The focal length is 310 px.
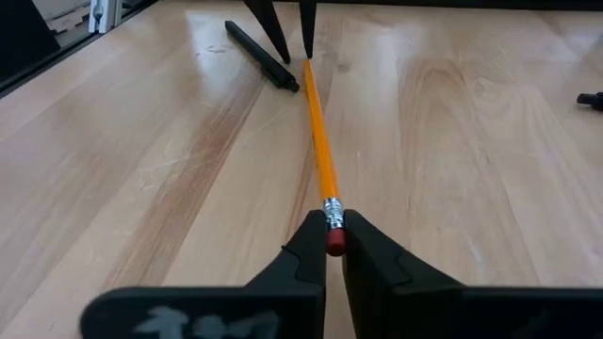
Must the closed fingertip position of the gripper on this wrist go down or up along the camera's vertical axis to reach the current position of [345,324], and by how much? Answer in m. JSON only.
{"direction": "down", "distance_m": 0.034}

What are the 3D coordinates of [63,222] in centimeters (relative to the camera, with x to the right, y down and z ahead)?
(-10.9, 2.3, 13.7)

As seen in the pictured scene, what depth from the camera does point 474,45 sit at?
25.8 centimetres

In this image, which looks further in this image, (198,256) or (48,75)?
(48,75)

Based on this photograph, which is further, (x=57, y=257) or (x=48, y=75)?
(x=48, y=75)

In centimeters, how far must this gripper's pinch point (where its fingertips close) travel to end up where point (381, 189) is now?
4.7

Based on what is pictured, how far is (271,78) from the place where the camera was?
220 mm

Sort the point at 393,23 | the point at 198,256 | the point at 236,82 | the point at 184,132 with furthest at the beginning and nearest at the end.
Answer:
the point at 393,23 > the point at 236,82 > the point at 184,132 > the point at 198,256

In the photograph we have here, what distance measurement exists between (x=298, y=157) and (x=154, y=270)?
0.280 ft

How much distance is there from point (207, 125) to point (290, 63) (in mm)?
93

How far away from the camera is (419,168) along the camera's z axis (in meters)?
0.156

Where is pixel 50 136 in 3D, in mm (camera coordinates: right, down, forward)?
(-153, -21, 182)

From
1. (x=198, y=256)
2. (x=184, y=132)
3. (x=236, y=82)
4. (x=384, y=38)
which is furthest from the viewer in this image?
(x=384, y=38)

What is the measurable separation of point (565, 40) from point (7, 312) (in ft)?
1.319

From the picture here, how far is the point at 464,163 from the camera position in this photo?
0.518 ft

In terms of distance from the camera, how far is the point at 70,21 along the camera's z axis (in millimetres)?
2509

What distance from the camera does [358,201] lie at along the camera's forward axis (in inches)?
5.56

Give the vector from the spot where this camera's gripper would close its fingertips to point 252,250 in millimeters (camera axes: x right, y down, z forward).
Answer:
(-31, 14, 16)

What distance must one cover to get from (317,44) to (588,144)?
20.1 cm

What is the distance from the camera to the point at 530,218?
132 mm

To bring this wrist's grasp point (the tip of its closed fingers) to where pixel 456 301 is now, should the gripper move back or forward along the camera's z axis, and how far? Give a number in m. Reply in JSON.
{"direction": "back", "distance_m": 0.073}

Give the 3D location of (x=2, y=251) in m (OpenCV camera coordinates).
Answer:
(-0.126, 0.034, 0.127)

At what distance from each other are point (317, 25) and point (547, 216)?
0.248 m

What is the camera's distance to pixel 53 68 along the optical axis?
0.810 feet

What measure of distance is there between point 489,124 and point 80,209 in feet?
0.735

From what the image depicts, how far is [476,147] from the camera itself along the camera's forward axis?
166 millimetres

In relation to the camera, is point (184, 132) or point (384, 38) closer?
point (184, 132)
